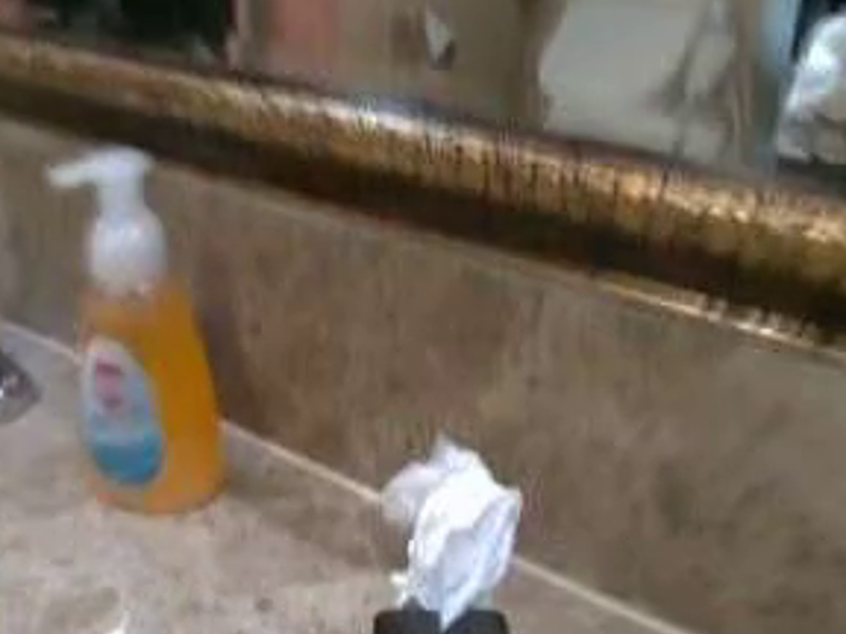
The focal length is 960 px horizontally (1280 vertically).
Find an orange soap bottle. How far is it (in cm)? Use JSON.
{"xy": [148, 391], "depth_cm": 53.7}
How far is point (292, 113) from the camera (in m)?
0.511
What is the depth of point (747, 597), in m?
0.447
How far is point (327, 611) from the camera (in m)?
0.496
